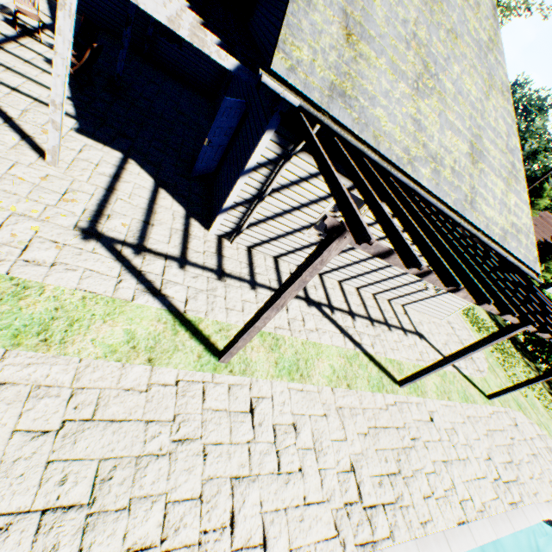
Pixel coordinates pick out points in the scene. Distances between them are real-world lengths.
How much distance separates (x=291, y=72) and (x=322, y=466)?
244 inches

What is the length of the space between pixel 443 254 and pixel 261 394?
370 centimetres

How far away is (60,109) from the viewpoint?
4539 millimetres

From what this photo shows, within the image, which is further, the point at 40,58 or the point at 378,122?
the point at 40,58

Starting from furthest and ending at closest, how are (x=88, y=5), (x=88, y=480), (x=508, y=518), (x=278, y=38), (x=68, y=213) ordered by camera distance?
(x=88, y=5)
(x=508, y=518)
(x=68, y=213)
(x=278, y=38)
(x=88, y=480)

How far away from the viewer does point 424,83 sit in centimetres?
612

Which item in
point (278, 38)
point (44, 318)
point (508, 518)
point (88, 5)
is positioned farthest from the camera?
point (88, 5)

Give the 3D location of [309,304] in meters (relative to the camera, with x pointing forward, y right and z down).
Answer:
(6.94, 0.83, 0.70)

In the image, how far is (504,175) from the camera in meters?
8.07

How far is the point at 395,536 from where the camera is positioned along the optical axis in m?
4.30

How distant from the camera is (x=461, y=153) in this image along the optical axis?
271 inches

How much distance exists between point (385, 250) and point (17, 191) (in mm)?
5661

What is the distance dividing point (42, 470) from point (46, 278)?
7.82 ft

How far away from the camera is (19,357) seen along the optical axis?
10.3 ft

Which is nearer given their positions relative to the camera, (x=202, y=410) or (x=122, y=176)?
(x=202, y=410)

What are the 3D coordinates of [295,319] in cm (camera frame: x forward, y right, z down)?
(626, 44, 99)

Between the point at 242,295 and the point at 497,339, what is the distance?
513 cm

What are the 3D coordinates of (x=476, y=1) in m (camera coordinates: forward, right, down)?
(7.36, 5.35, -7.33)

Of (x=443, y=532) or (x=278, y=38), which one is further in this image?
(x=443, y=532)

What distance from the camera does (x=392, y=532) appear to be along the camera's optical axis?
14.1 ft

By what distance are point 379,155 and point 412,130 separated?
120 centimetres

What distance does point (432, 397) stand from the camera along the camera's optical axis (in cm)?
738

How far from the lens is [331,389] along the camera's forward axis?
5516 mm
